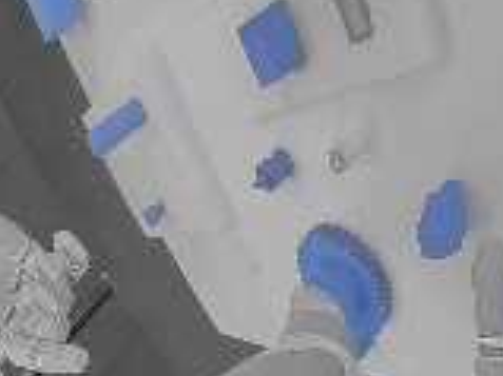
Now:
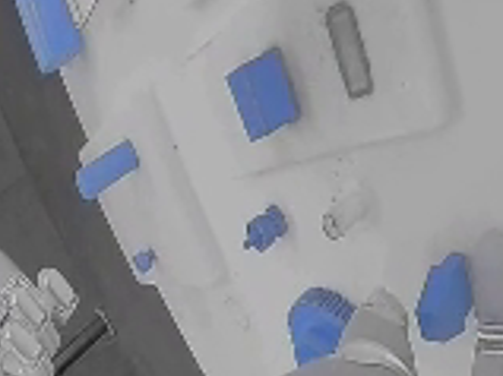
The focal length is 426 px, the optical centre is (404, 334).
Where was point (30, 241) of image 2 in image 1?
[32, 210]
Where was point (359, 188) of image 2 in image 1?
[361, 125]
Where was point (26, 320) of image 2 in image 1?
[44, 280]
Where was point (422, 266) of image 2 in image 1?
[421, 194]
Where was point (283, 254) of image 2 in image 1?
[291, 192]
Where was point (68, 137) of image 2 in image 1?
[69, 103]
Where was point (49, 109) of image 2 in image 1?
[49, 78]
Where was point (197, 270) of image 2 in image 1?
[207, 216]
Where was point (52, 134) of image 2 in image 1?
[52, 102]
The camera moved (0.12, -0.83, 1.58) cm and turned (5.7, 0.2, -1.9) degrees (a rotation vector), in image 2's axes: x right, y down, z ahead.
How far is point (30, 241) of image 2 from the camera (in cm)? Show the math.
Match in image 1: (32, 210)
Lens distortion: too large to triangulate
Depth by eye ≈ 80.5 cm
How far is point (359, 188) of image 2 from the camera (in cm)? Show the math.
Match in image 1: (361, 125)
Lens distortion: too large to triangulate
Depth by eye ≈ 16.4 cm
